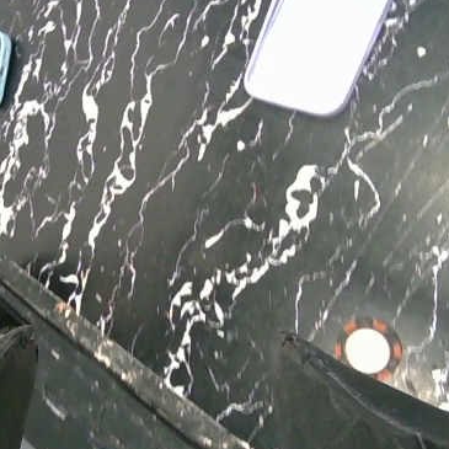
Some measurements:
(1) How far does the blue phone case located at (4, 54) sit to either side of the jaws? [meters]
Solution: left 0.155 m
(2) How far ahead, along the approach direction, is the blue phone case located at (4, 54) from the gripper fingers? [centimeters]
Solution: about 40.8 cm
